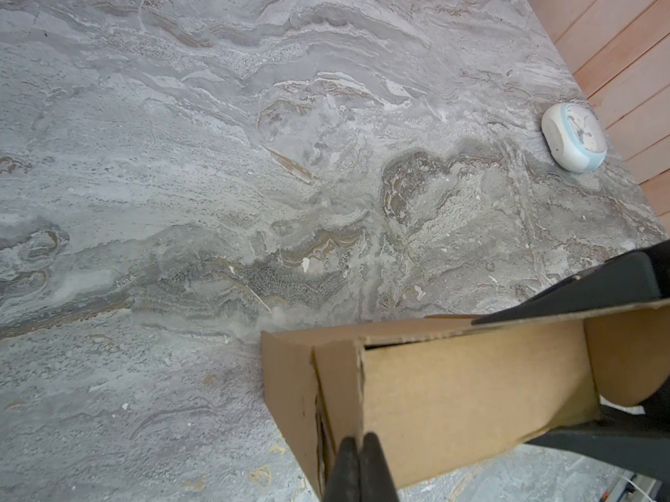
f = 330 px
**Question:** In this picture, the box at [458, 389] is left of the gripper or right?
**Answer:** Right.

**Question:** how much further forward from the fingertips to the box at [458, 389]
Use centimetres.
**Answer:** Around 3.7 cm.

